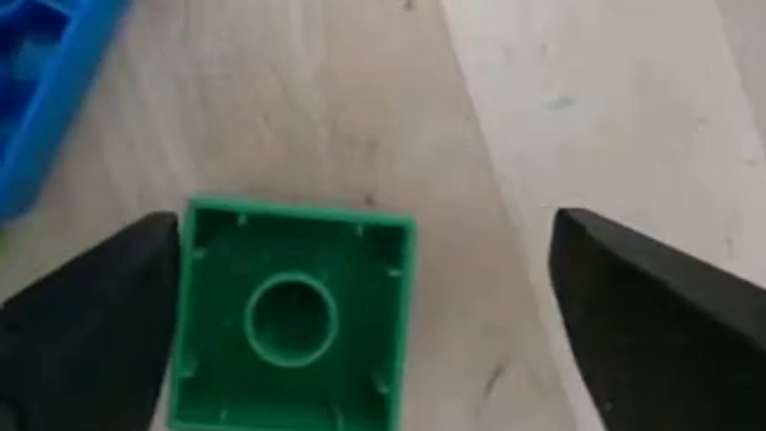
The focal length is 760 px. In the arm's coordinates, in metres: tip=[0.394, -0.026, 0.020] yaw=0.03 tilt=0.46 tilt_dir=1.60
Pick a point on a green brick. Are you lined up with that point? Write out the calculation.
Green brick: at (336, 256)
Where the gripper would land: (359, 235)
Error right in the picture ≈ -0.003 m
Error up in the picture ≈ -0.004 m
Picture right, in the arm's axes = (cos(yaw), sin(yaw)) = (cos(0.03), sin(0.03)) = (1.000, 0.030)
Picture up, in the arm's axes = (-sin(yaw), cos(yaw)) = (-0.030, 1.000)
Move = error right · picture right + error up · picture up = -0.003 · (1.000, 0.030) + (-0.004) · (-0.030, 1.000) = (-0.003, -0.004) m
Target = tip + move = (0.394, -0.026) + (-0.003, -0.004) = (0.391, -0.030) m
Distance to move = √((-0.003)² + (-0.004)²) = 0.005 m
Lined up (within 0.02 m)? 0.005 < 0.02, so yes
